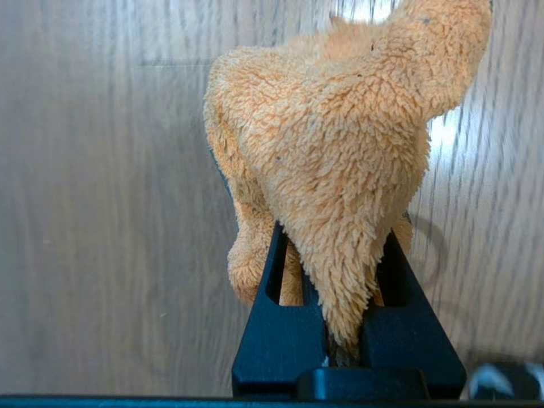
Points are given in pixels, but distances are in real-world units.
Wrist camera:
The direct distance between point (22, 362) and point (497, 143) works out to 415 millimetres.
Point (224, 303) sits 275 millimetres from the camera.
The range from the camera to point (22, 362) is 326 millimetres.
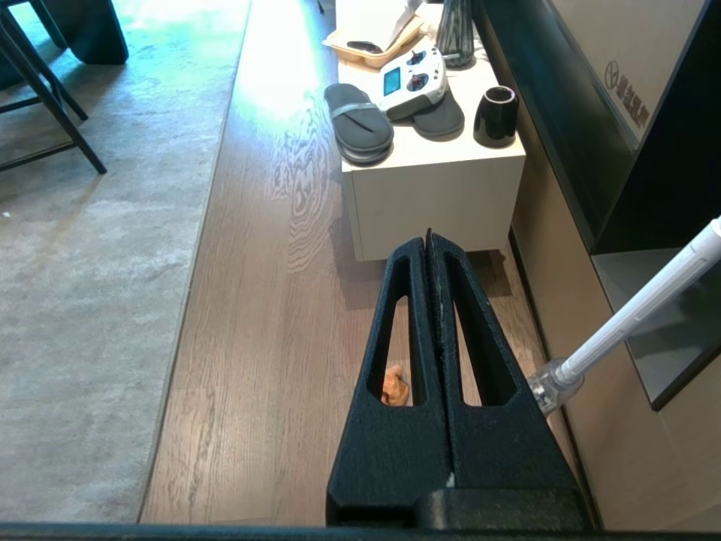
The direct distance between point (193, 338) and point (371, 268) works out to 501 millimetres.
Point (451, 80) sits 1176 millimetres from the camera.
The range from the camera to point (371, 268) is 1349 millimetres.
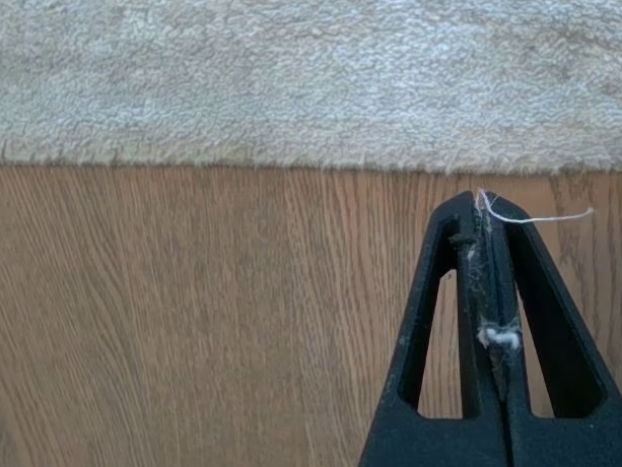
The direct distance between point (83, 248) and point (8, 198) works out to 62 millimetres.
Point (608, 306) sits 453 millimetres from the camera.
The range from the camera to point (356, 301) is 491 millimetres.
